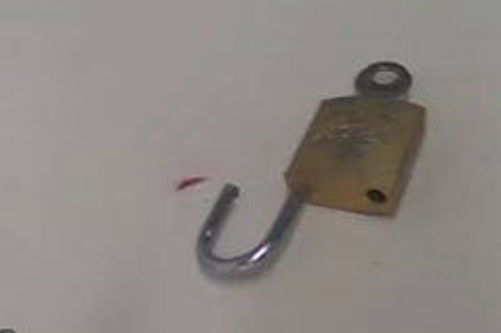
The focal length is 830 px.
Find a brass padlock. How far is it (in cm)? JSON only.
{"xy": [356, 150], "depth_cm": 16.6}
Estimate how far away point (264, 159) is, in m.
0.179
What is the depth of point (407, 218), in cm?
16.2
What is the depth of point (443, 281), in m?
0.153
